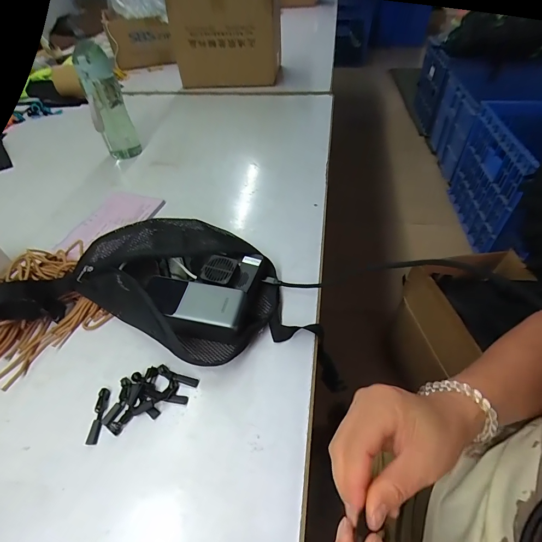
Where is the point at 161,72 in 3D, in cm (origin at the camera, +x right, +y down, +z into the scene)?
(-36.9, -67.1, 110.0)

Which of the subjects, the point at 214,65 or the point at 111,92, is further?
the point at 214,65

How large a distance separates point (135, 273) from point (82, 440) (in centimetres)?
20.3

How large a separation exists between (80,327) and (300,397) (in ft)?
0.973

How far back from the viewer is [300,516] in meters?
0.289

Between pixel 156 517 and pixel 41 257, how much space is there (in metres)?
0.374

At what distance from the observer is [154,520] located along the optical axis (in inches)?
11.36

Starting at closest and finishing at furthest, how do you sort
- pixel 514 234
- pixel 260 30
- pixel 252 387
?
1. pixel 252 387
2. pixel 260 30
3. pixel 514 234

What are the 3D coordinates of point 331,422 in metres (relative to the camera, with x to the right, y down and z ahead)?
(0.098, 0.244, 0.524)

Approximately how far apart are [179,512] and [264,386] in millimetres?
137

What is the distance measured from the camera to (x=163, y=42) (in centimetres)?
103.1

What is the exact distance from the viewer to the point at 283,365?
38.4 centimetres

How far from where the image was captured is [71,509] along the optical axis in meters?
0.295

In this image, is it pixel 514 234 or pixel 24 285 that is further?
pixel 514 234

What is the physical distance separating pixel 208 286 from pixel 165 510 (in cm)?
22.6

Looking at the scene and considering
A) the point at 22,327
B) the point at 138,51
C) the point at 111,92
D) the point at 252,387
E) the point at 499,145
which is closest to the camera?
the point at 252,387

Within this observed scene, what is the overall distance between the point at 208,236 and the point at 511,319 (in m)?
0.818

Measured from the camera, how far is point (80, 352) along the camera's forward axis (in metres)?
0.403

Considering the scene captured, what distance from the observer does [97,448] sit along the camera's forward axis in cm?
32.8

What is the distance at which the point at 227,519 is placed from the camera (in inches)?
11.28

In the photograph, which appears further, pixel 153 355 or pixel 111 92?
pixel 111 92

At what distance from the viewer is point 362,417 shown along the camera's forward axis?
0.239m

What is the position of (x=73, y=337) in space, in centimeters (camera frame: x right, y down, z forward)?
(-25.3, 8.6, 41.6)
